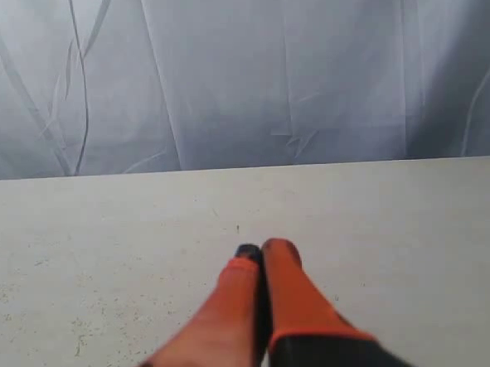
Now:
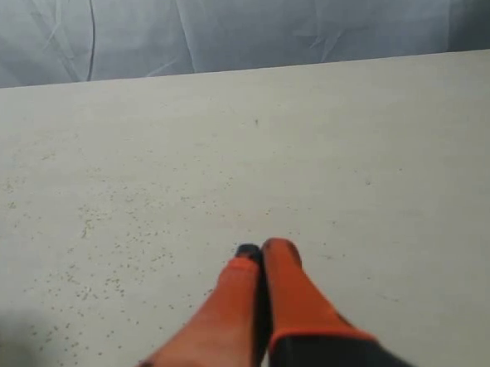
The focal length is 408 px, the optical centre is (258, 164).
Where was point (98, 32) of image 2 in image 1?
[91, 126]
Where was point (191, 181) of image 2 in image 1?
[177, 291]
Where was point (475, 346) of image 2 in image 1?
out of view
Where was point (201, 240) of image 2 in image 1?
hidden
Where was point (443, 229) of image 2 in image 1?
[400, 349]
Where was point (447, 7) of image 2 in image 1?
[404, 116]
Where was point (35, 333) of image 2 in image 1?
out of view
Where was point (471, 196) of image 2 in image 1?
[423, 314]
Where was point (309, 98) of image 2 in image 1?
[285, 204]
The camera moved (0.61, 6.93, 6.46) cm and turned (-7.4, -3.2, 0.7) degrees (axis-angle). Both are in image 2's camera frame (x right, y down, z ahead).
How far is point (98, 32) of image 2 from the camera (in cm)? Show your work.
Match in image 1: (91, 126)
Lens distortion: small
Without the rotation = (91, 126) rotated by (7.4, 3.2, -0.7) degrees = (113, 75)
Disparity in y = 75 - 32 = 43 px
Pixels from centre = 75 - 164 = -89 px
Depth = (focal length * move down - pixels from centre * move ahead) / disparity = (408 * 6.93 - (-89) * 6.46) / 43 = (2827.44 - (-574.94)) / 43 = 3402.38 / 43 = 79.1 cm
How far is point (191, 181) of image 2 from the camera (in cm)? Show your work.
Match in image 1: (177, 291)
Lens distortion: small
Without the rotation = (177, 291) rotated by (7.4, 3.2, -0.7) degrees = (204, 235)
Disparity in y = 235 - 181 = 54 px
Pixels from centre = 235 - 164 = 71 px
Depth = (focal length * move down - pixels from centre * move ahead) / disparity = (408 * 6.93 - 71 * 6.46) / 54 = (2827.44 - 458.66) / 54 = 2368.78 / 54 = 43.9 cm
